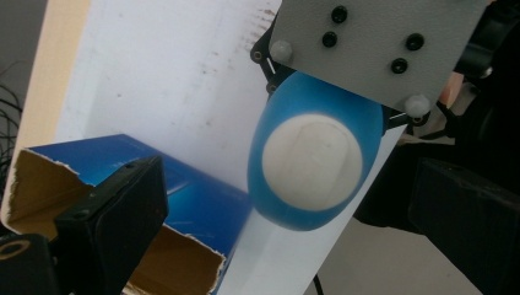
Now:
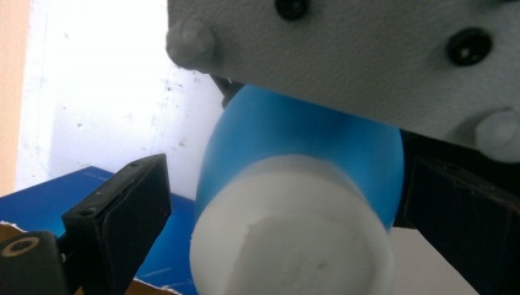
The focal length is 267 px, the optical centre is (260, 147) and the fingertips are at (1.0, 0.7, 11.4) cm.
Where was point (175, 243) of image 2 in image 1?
[196, 205]
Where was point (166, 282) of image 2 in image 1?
[188, 231]
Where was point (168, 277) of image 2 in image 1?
[190, 227]
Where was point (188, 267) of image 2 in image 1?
[206, 224]
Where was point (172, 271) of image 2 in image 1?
[193, 224]
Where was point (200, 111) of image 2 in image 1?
[229, 95]
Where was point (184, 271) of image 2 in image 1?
[202, 225]
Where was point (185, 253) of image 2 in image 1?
[204, 214]
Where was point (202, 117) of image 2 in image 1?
[231, 101]
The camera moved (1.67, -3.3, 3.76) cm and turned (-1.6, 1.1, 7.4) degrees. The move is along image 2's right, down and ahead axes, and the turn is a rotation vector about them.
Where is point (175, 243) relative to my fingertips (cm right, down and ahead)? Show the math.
Match in image 1: (196, 205)
Lens distortion: small
With the camera's turn undone = (196, 205) rotated by (1.6, -1.1, -7.4) degrees = (199, 206)
Parallax in y = 206 − 243 = -37 px
Pixels from centre = 206 − 147 = 59 px
Depth = (focal length × move down − pixels from centre × move ahead) / parallax = (267 × (-3.3) − 59 × 3.76) / (-37) = (-881.1 − 221.84) / (-37) = -1102.94 / (-37) = 29.8 cm
Right of the camera = (x − centre x) × depth / focal length = (175 − 260) × 29.8 / 267 = -9.5 cm
Down from the camera = (y − centre y) × depth / focal length = (243 − 147) × 29.8 / 267 = 10.7 cm
Offset = (right, down, depth) − fingertips = (-9.5, 10.7, 29.8) − (1.0, 0.7, 11.4) = (-10.5, 10.0, 18.4) cm
Would the fingertips close on that exact spot? no
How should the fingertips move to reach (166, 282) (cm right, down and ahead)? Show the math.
Match in image 1: (188, 231)
Lens distortion: small
With the camera's turn undone = (188, 231) rotated by (1.6, -1.1, -7.4) degrees = (194, 232)
Parallax in y = 232 − 282 = -50 px
Pixels from centre = 232 − 147 = 85 px
Depth = (focal length × move down − pixels from centre × move ahead) / parallax = (267 × (-3.3) − 85 × 3.76) / (-50) = (-881.1 − 319.6) / (-50) = -1200.7 / (-50) = 24.0 cm
Right of the camera ≈ -8.6 cm
Down from the camera ≈ 12.2 cm
Offset = (right, down, depth) − fingertips = (-8.6, 12.2, 24.0) − (1.0, 0.7, 11.4) = (-9.6, 11.5, 12.6) cm
Would the fingertips close on that exact spot? no
